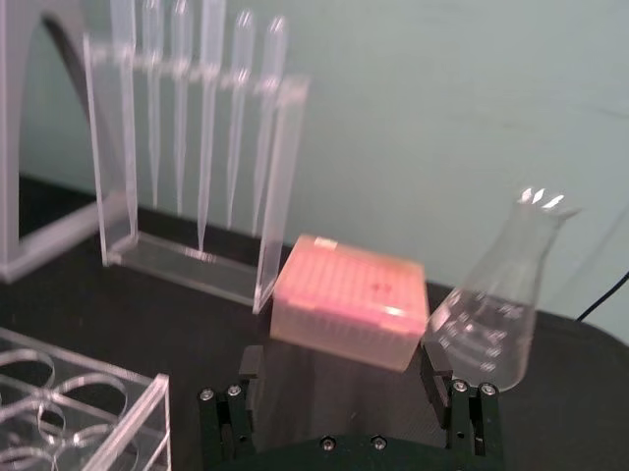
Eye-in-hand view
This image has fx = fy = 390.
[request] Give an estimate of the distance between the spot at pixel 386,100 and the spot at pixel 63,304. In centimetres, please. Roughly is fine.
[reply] 55 centimetres
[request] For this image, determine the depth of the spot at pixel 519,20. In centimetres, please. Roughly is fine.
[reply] 56 centimetres
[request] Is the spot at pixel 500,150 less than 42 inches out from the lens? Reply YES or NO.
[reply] YES
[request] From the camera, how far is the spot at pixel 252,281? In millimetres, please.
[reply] 356 millimetres
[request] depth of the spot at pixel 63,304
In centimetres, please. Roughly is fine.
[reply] 30 centimetres
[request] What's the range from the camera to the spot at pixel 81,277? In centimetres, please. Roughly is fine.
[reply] 33 centimetres
